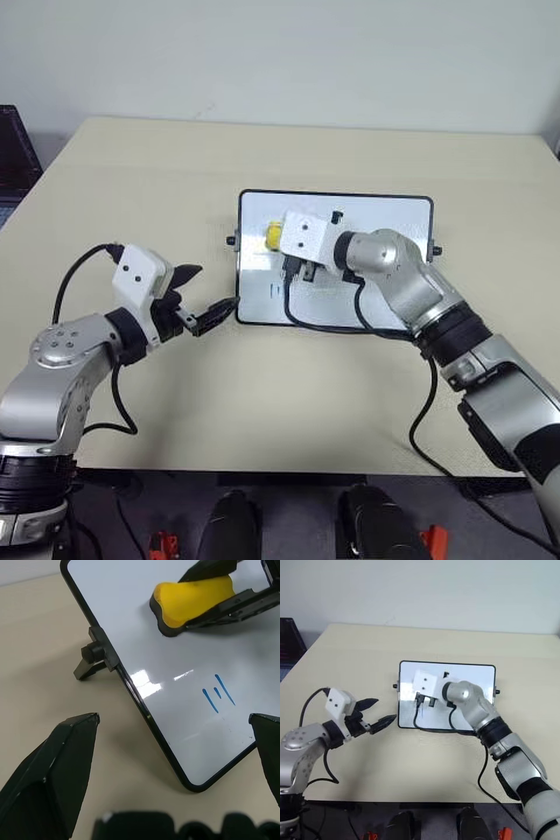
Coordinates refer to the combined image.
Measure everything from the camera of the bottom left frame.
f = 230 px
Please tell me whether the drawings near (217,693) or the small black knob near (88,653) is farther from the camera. Farther: the drawings
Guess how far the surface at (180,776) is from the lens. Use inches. Roughly 6.2 inches from the viewpoint.
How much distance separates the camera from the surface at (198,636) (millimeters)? The surface at (198,636) sits about 188 millimeters away.
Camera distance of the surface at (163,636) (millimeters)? 179 millimeters from the camera.
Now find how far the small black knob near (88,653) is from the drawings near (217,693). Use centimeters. Roughly 10.3 centimeters.
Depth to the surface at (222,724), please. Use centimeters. That's 17.5 centimeters.
